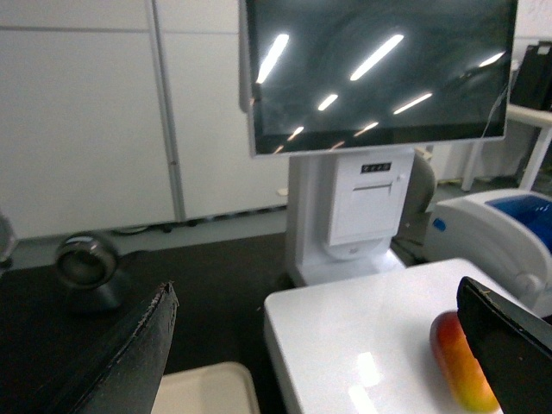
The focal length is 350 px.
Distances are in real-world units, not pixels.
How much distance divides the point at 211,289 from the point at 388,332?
1.068 feet

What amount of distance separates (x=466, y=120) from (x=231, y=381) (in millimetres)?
481

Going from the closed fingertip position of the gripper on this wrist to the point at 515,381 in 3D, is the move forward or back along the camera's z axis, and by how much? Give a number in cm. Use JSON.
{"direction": "back", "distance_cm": 2.0}

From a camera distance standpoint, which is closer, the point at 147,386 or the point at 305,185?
the point at 147,386

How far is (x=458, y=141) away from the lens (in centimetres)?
48.2

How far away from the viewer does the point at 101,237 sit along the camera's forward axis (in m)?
0.553

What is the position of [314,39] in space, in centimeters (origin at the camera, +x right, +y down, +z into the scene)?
(3.3, -20.2, 39.7)

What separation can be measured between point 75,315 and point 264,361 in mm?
326

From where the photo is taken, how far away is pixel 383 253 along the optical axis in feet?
2.104

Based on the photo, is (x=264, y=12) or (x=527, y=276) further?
(x=527, y=276)

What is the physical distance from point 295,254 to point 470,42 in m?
0.399

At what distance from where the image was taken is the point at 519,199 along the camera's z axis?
639 millimetres

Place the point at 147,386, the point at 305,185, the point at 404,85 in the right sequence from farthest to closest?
the point at 305,185
the point at 404,85
the point at 147,386

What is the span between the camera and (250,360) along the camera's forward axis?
50.0 cm

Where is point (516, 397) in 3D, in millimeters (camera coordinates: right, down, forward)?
(53, 42, 80)

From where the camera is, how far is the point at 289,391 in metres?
0.390

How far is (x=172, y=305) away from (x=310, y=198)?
447 millimetres

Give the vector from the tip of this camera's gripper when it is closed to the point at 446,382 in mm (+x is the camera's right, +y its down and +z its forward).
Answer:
(167, 161, 276)

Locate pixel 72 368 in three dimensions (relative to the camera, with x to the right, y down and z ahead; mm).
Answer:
(-42, 31, 68)

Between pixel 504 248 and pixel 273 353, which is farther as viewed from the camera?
pixel 504 248

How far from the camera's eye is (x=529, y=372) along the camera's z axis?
0.076 meters

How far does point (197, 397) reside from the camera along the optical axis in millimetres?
446

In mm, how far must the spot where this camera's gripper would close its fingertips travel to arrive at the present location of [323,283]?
478

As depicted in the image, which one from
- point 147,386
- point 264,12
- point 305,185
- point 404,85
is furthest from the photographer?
point 305,185

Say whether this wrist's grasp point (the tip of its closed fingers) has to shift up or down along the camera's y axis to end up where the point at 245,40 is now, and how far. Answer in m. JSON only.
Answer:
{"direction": "up", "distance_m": 0.214}

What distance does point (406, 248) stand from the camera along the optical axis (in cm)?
76.4

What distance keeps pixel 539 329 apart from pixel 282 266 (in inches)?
24.54
